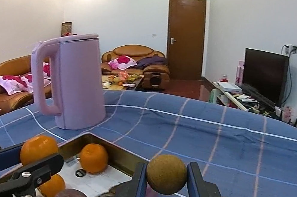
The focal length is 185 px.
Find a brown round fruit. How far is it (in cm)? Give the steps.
Pixel: (167, 174)
Edge pixels: (166, 154), (166, 195)
Apparent size = 195 - 154 = 41 px
True size ≈ 2.5 cm
Distance from the camera = focal length × true size / apparent size = 185 × 2.5 / 41 = 11.3 cm
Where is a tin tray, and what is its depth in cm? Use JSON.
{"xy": [115, 149], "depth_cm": 26.3}
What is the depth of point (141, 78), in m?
2.375
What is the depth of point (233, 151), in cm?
31.5
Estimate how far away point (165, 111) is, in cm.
40.3
